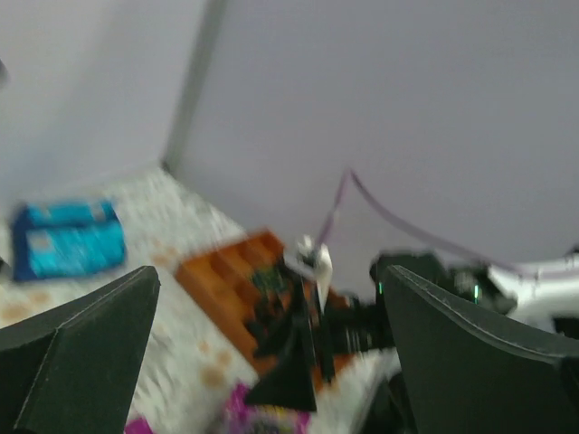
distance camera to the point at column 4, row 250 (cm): 64.3
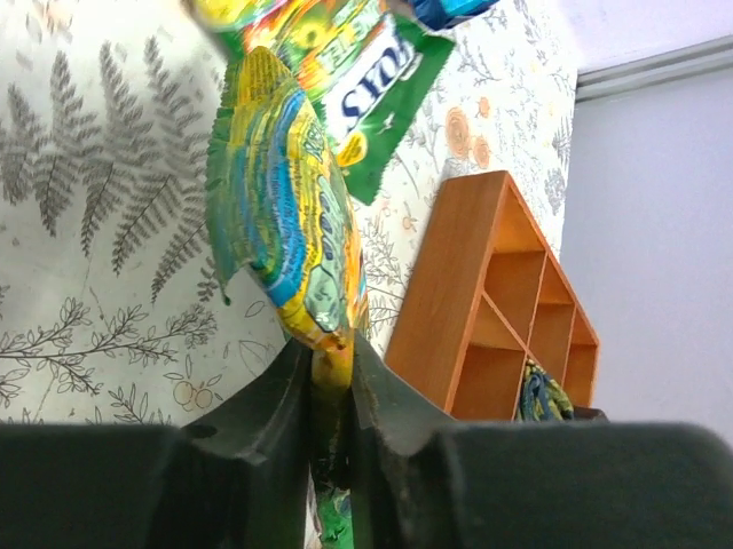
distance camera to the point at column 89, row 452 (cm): 3.1
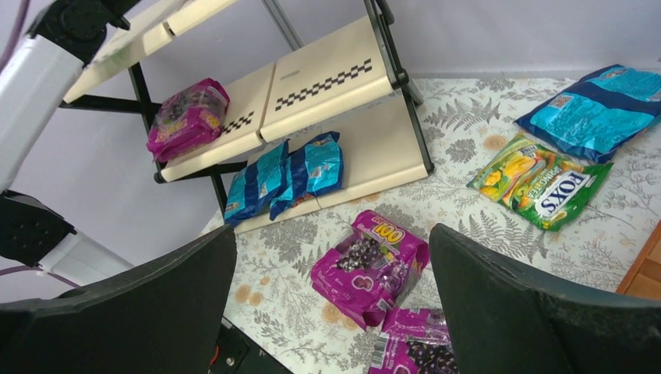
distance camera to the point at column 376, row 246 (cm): 53.4
